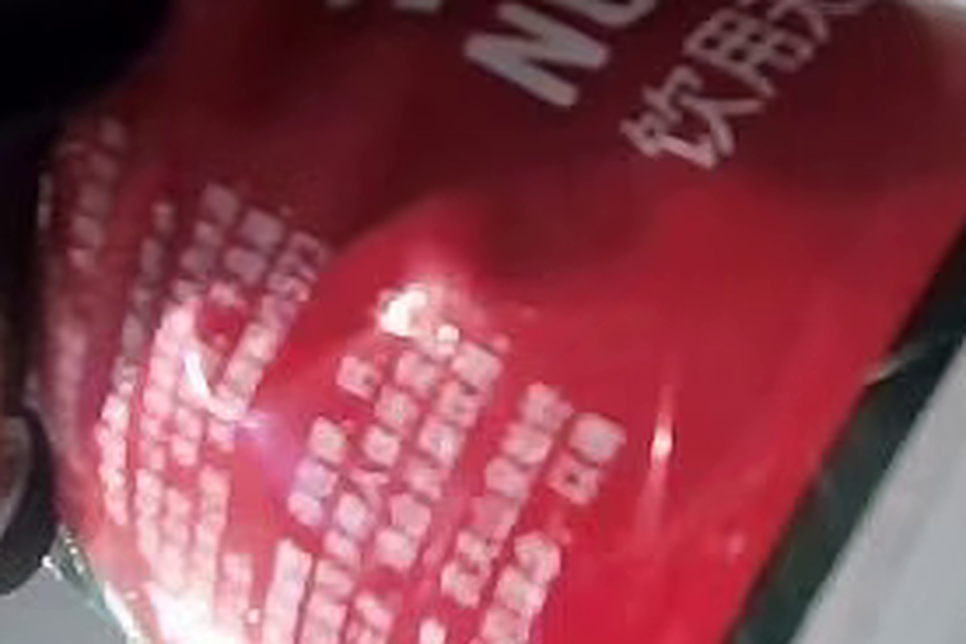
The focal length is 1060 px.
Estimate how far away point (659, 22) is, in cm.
6.9
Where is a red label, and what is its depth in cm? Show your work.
Location: (498, 232)
Edges: (62, 161), (768, 546)
Apparent size = √((768 − 62)² + (546 − 161)²) = 804 px
Physical size ≈ 5.0 cm
Distance = focal length × physical size ÷ apparent size = 1060 × 5.0 ÷ 804 = 6.6 cm
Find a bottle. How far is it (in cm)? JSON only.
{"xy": [859, 530], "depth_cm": 5.6}
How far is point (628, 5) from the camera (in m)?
0.070
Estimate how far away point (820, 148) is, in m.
0.061
